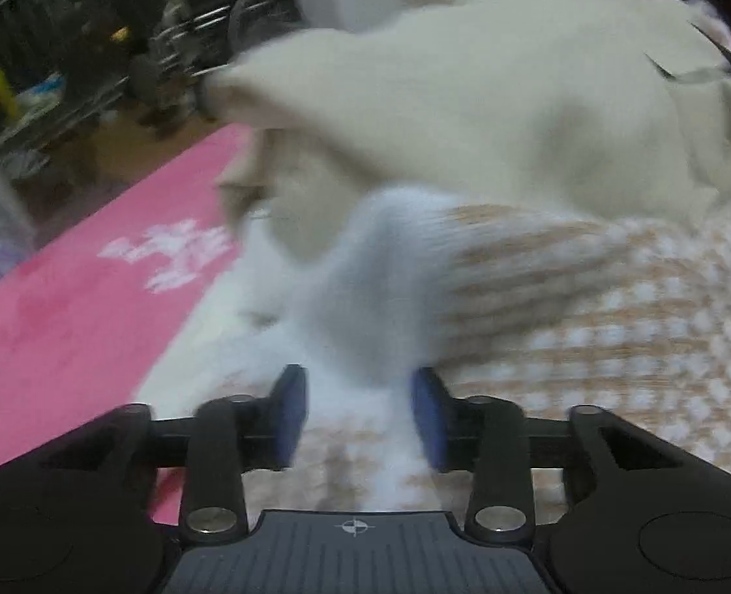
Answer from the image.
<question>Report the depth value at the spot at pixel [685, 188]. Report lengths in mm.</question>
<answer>That's 178mm.</answer>
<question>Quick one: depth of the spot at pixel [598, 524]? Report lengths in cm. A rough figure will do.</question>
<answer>Maybe 6cm.</answer>
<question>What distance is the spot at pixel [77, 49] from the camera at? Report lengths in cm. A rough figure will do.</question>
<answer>About 216cm from the camera.</answer>
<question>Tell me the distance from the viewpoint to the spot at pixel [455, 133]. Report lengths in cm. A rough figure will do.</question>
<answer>I'd say 17cm.</answer>
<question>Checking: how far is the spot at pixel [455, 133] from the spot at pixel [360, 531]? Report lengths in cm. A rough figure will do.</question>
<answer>My estimate is 15cm.</answer>
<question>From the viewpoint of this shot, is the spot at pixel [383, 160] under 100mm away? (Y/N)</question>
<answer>N</answer>
